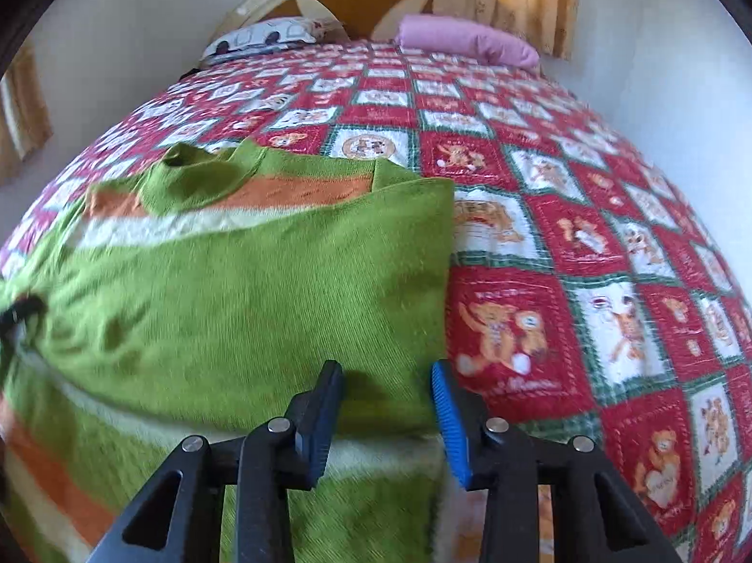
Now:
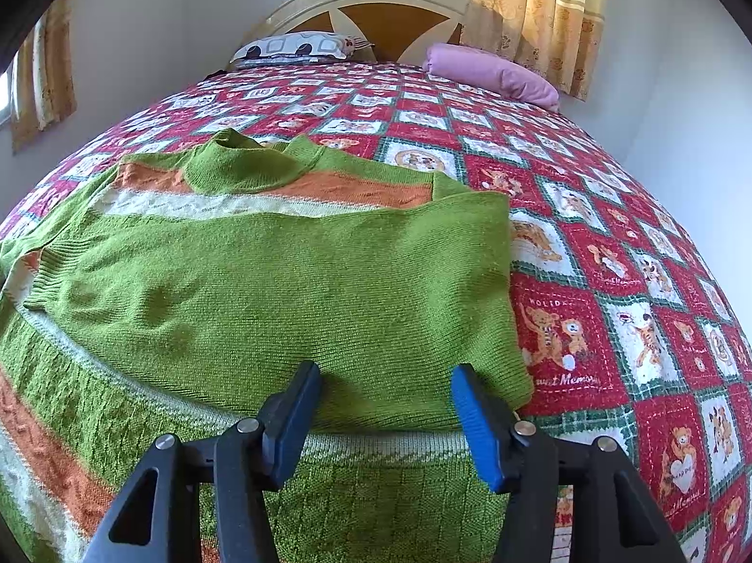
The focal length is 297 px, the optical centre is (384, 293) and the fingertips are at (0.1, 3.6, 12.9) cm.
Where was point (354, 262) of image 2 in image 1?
[276, 270]
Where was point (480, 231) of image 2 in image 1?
[408, 227]
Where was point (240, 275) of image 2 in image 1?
[176, 296]
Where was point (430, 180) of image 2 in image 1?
[371, 169]
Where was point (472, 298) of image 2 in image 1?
[390, 306]
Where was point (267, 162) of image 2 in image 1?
[210, 176]
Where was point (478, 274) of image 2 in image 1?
[400, 278]
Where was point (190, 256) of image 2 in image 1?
[140, 283]
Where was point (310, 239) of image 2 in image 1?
[238, 252]
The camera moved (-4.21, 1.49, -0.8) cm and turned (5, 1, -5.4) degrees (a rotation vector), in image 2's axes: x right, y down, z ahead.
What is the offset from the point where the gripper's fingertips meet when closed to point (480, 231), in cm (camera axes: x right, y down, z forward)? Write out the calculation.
In image 1: (408, 227)
Lens distortion: small
With the camera's turn undone = (408, 227) rotated by (-5, -1, 5.4) degrees = (407, 256)
Shift in x = 407 − 480 = -73 px
Pixels from centre = 407 − 384 = 23 px
Depth = (focal length × move right − pixels from centre × move ahead) ÷ shift = (297 × (-4.21) − 23 × (-0.8)) ÷ (-73) = (-1250.37 − (-18.4)) ÷ (-73) = -1231.97 ÷ (-73) = 16.9 cm
Right of the camera ≈ 5.7 cm
Down from the camera ≈ -3.7 cm
Offset = (right, down, depth) − fingertips = (5.7, -3.7, 16.9) − (0.1, 3.6, 12.9) = (5.6, -7.3, 4.0) cm
Between the fingers? no
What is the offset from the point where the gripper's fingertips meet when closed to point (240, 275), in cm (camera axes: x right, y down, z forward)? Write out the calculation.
In image 1: (176, 296)
Lens distortion: too large to triangulate
Depth by eye ≈ 13.8 cm
Right of the camera ≈ -7.3 cm
Down from the camera ≈ -0.9 cm
Offset = (right, down, depth) − fingertips = (-7.3, -0.9, 13.8) − (0.1, 3.6, 12.9) = (-7.4, -4.5, 0.9) cm
Between the fingers? no
